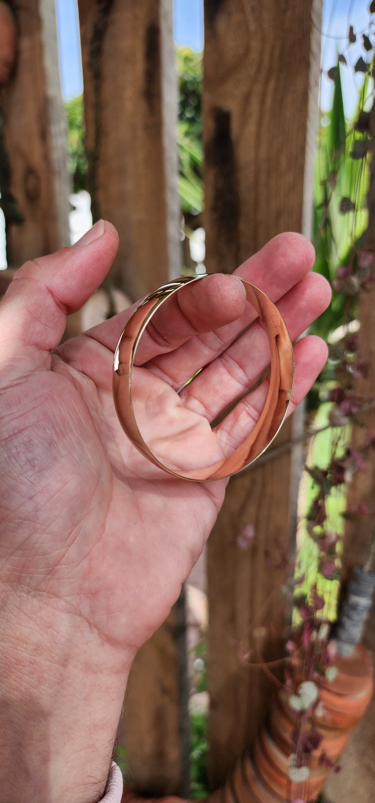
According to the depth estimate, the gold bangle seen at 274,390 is twenty-three centimetres from the camera.
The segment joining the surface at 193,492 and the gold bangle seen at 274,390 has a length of five centimetres.
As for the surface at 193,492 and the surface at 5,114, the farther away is the surface at 5,114.
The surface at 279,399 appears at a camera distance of twenty-three centimetres.
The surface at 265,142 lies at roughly twenty-three centimetres from the camera.
